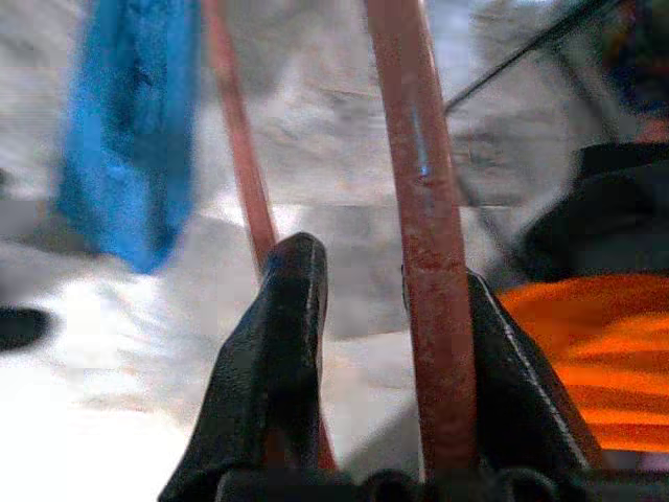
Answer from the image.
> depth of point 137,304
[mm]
Maybe 739 mm.
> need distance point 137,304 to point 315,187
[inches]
The distance is about 16.7 in.
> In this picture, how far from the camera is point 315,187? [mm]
Around 927 mm.
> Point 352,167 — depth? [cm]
Depth: 98.1 cm.
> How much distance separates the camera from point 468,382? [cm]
Around 6.0 cm.
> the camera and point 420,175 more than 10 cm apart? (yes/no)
no
